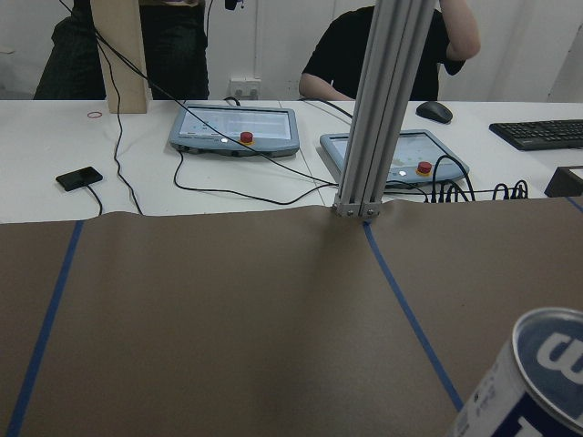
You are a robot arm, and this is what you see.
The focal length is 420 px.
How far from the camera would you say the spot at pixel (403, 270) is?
It's 0.559 metres away.
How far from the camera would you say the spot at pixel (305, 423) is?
It's 0.385 metres away.
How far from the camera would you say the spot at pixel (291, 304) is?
It's 0.498 metres away.
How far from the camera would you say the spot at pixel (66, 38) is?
It's 1.279 metres away.
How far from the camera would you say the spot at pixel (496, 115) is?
It's 1.312 metres away.
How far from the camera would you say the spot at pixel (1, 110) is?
It's 1.065 metres away.
